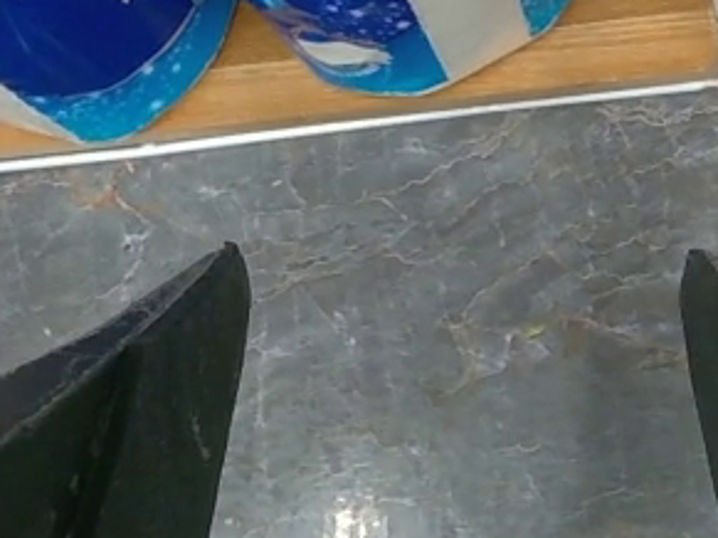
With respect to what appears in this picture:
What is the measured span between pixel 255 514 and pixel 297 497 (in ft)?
0.04

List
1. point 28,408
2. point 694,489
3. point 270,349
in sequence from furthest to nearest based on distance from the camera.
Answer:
point 270,349, point 694,489, point 28,408

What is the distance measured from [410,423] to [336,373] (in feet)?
0.09

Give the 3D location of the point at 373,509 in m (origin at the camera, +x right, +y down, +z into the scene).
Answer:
(0.005, 0.066, 0.281)

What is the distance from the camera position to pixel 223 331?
141 millimetres

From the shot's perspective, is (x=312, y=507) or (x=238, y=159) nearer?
(x=312, y=507)

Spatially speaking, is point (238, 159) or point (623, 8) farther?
point (238, 159)

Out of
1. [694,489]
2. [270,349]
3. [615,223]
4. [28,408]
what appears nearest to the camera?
[28,408]

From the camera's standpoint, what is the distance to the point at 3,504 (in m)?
0.08

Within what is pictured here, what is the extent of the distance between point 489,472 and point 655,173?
98 millimetres

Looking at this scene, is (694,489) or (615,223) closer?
(694,489)

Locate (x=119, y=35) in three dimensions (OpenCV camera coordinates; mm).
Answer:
(-66, -65, 270)

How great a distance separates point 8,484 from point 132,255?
24.9 cm

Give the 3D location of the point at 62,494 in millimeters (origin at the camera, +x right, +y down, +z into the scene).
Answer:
(-25, 19, 89)

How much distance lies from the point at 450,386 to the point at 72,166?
15.1 cm

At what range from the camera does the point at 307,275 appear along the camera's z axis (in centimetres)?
30.3

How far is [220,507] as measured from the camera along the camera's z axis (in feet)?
0.97

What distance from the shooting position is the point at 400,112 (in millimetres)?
300

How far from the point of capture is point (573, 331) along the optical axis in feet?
0.90

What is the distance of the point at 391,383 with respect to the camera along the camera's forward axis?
11.30 inches

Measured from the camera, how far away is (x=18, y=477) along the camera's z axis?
8.1 centimetres

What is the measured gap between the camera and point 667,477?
258 millimetres

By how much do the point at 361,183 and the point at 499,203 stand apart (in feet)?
0.15
